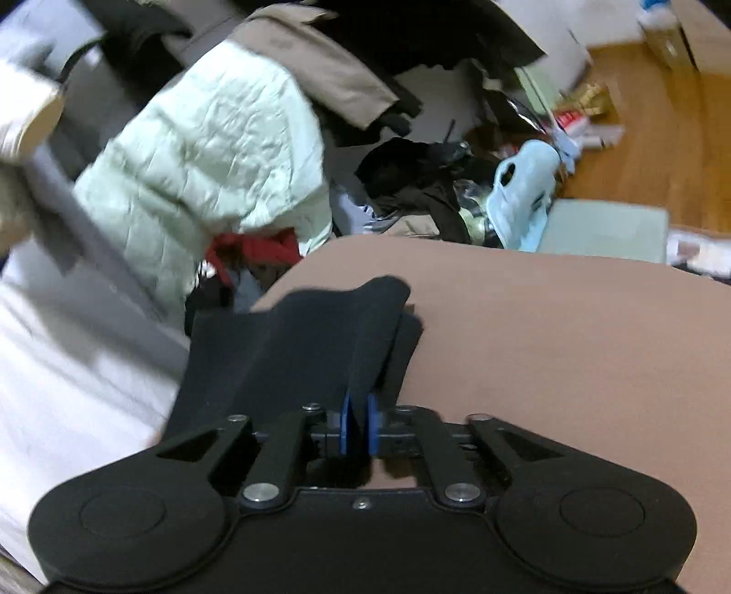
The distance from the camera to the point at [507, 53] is 28.3 inches.
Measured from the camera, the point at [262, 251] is 25.3 inches away.
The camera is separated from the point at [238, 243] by 25.3 inches.
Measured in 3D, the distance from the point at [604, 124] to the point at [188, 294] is 64.4 inches.
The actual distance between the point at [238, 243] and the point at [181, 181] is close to 6.9 inches.
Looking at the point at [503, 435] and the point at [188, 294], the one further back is the point at [188, 294].
